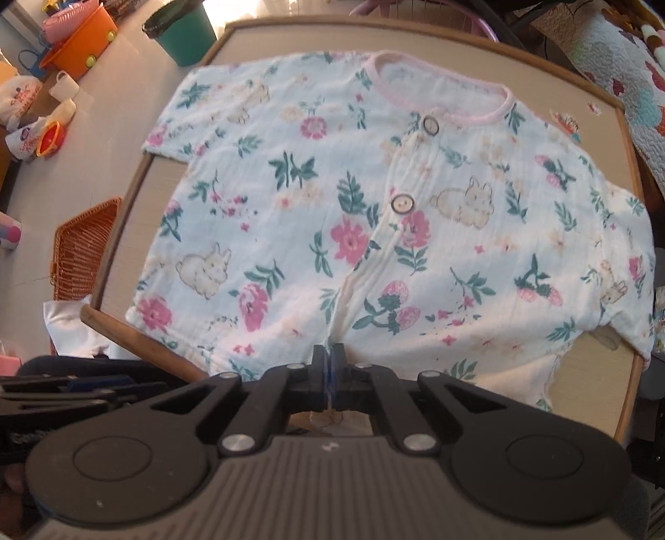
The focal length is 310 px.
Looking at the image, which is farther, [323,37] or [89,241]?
[89,241]

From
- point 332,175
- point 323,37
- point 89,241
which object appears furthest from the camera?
point 89,241

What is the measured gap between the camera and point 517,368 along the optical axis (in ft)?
0.53

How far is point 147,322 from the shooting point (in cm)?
19.8

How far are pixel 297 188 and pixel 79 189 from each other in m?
1.21

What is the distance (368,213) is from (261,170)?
87 millimetres

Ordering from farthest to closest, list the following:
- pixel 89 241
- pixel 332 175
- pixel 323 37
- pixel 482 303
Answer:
1. pixel 89 241
2. pixel 323 37
3. pixel 332 175
4. pixel 482 303

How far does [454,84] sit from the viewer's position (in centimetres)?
21.9

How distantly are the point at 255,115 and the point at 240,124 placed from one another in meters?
0.01

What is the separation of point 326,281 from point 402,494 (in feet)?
0.53

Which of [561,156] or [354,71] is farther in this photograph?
[354,71]

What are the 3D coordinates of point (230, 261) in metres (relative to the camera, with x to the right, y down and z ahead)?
(-0.068, -0.011, 0.210)

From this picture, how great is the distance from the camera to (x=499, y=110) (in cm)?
20.3

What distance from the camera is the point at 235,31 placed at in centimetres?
27.9

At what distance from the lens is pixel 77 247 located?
0.63 metres

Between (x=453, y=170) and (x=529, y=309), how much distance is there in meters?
0.11

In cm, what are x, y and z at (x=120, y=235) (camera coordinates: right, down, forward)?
(-19.0, -3.8, 23.6)

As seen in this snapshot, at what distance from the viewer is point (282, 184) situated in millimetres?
213

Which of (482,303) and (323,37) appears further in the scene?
(323,37)

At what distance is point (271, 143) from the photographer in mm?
222

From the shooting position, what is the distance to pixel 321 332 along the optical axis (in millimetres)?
173

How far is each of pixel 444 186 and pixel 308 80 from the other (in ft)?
0.50

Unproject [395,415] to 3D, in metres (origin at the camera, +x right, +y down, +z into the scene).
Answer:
(0.016, 0.032, 0.066)
